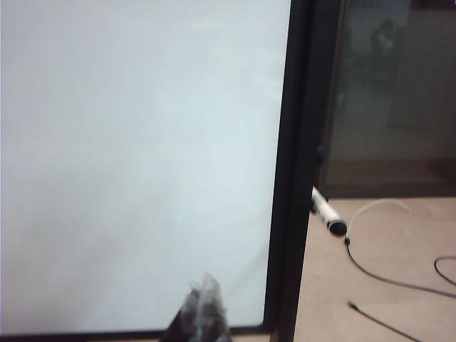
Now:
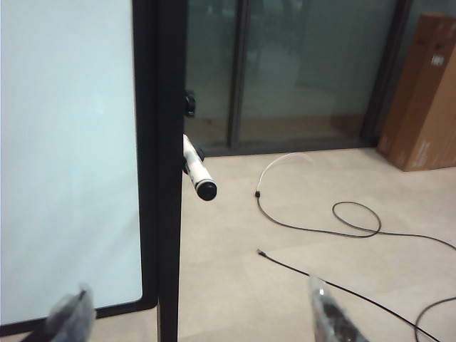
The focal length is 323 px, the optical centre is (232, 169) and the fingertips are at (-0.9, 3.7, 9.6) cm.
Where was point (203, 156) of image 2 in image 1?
[327, 200]
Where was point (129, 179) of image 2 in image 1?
[263, 216]
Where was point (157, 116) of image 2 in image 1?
[294, 167]
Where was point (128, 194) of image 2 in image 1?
[260, 229]
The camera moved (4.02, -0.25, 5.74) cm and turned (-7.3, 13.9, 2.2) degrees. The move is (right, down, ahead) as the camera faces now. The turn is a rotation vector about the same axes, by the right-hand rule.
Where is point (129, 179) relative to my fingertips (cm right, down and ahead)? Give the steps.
In image 1: (263, 216)
Lens distortion: small
With the camera's turn undone = (263, 216) rotated by (7.3, -13.9, -2.2) degrees = (185, 175)
Shift in x = 185 - 129 = 56 px
Pixels from centre = 185 - 232 = -47 px
Depth = (focal length × move right - pixels from centre × move ahead) / shift = (323 × 4.02 - (-47) × 5.74) / 56 = (1298.46 - (-269.78)) / 56 = 1568.24 / 56 = 28.0 cm
Right of the camera = (x - centre x) × depth / focal length = (129 - 232) × 28.0 / 323 = -8.9 cm
Down from the camera = (y - centre y) × depth / focal length = (179 - 169) × 28.0 / 323 = 0.9 cm
From the fingertips = (right, down, depth) - fingertips = (-8.9, 0.9, 28.0) - (-0.9, 3.7, 9.6) = (-8.0, -2.8, 18.4) cm
Between the fingers? no
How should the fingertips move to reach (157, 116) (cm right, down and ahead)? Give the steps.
In image 1: (294, 167)
Lens distortion: small
With the camera's turn undone = (294, 167) rotated by (7.3, -13.9, -2.2) degrees = (214, 125)
Shift in x = 214 - 157 = 57 px
Pixels from centre = 214 - 232 = -18 px
Depth = (focal length × move right - pixels from centre × move ahead) / shift = (323 × 4.02 - (-18) × 5.74) / 57 = (1298.46 - (-103.32)) / 57 = 1401.78 / 57 = 24.6 cm
Right of the camera = (x - centre x) × depth / focal length = (157 - 232) × 24.6 / 323 = -5.7 cm
Down from the camera = (y - centre y) × depth / focal length = (116 - 169) × 24.6 / 323 = -4.0 cm
From the fingertips = (right, down, depth) - fingertips = (-5.7, -4.0, 24.6) - (-0.9, 3.7, 9.6) = (-4.8, -7.7, 15.0) cm
Between the fingers? no
